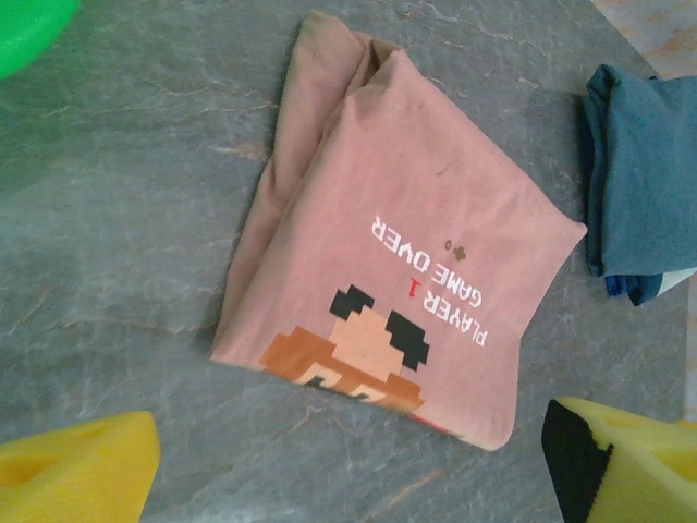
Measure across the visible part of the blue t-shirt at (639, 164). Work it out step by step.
Real span ≈ 24.9 cm
Opposite edges: (639, 77), (639, 304)
Span in pixels = 304 - 77 = 227 px
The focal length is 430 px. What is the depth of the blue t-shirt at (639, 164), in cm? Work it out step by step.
Depth = focal length × real span / span in pixels = 430 × 24.9 / 227 = 47.2 cm
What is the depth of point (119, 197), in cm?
21.1
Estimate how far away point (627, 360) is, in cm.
52.8
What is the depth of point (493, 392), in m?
0.32
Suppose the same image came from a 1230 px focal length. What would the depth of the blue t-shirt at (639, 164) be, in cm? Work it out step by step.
Depth = focal length × real span / span in pixels = 1230 × 24.9 / 227 = 134.9 cm
